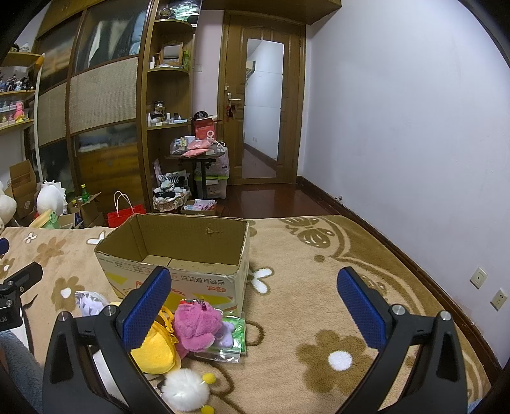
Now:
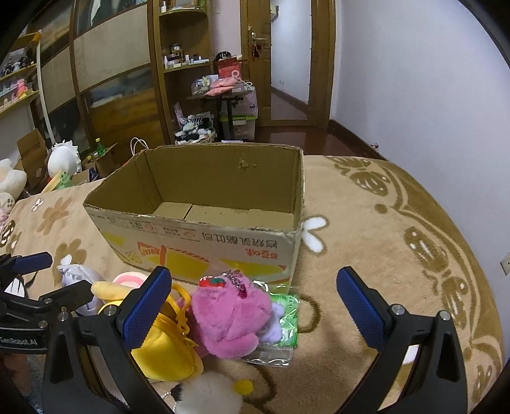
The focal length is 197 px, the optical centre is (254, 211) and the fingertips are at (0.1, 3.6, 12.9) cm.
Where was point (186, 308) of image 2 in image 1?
[172, 319]
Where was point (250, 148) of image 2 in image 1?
[214, 219]
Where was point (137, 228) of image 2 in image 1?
[138, 272]
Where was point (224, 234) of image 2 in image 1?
[194, 276]
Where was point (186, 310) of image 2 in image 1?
[172, 320]
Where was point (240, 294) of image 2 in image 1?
[202, 308]
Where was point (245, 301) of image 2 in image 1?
[205, 312]
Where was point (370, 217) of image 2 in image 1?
[310, 265]
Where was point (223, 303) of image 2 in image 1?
[193, 313]
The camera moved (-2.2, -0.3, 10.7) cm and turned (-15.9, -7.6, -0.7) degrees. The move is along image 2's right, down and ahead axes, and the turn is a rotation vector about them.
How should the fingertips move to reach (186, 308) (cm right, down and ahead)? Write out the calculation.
Same point in image 1: (172, 319)
Lens distortion: too large to triangulate
Depth: about 12.7 cm
Right of the camera: about -5.0 cm
Down from the camera: about 7.2 cm
Offset = (right, down, depth) - fingertips = (-5.0, 7.2, 12.7) - (0.1, 3.6, 12.9) = (-5.1, 3.6, -0.2) cm
Between the fingers? no
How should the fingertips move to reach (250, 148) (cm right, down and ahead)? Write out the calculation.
Same point in image 1: (214, 219)
Lens distortion: too large to triangulate
Depth: about 24.1 cm
Right of the camera: about -0.6 cm
Down from the camera: about -8.0 cm
Offset = (right, down, depth) - fingertips = (-0.6, -8.0, 24.1) - (0.1, 3.6, 12.9) = (-0.7, -11.6, 11.2) cm
Between the fingers? no
